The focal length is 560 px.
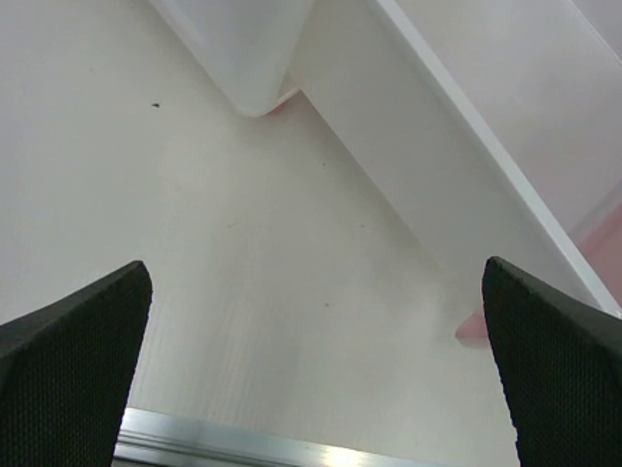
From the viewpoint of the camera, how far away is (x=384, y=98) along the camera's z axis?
11.73 inches

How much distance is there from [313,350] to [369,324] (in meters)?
0.052

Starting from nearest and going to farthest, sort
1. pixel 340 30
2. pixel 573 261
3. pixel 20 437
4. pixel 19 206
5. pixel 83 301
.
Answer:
pixel 20 437 → pixel 83 301 → pixel 573 261 → pixel 340 30 → pixel 19 206

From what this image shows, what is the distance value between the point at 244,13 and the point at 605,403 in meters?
0.279

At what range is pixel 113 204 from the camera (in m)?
0.444

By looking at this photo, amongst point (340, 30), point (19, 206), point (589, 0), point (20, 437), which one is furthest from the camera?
point (589, 0)

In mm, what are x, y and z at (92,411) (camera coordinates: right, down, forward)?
(-45, 37, 119)

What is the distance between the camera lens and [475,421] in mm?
477

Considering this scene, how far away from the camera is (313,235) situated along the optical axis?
1.560ft

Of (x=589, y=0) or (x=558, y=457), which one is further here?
(x=589, y=0)

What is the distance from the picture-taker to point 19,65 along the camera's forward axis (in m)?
0.447

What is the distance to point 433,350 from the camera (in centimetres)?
48.0

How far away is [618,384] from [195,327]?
1.282 ft

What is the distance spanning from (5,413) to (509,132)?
430 millimetres

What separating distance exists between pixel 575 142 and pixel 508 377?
0.394m

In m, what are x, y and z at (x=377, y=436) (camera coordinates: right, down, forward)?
(0.053, 0.161, 0.456)

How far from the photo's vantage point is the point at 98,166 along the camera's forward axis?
446 mm

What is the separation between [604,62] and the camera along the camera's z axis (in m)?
0.476

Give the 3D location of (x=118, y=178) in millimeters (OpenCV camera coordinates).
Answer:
(-154, -44, 448)

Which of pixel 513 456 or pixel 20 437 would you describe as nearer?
pixel 20 437

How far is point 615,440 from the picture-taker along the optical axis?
0.076m

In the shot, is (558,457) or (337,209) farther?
(337,209)

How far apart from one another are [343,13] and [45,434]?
0.745ft
